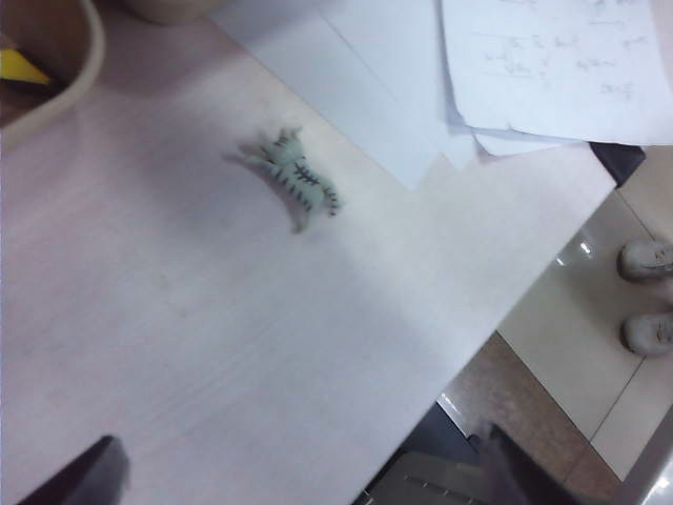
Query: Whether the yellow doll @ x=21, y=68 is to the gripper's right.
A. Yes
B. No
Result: B.
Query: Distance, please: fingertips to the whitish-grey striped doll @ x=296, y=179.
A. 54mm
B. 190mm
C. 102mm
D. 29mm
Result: B.
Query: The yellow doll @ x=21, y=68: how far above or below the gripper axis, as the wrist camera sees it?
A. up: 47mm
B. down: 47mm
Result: A.
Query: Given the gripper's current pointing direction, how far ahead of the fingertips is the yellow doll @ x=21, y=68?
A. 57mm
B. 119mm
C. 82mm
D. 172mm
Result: D.
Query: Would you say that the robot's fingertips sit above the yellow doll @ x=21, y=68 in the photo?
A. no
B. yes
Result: A.
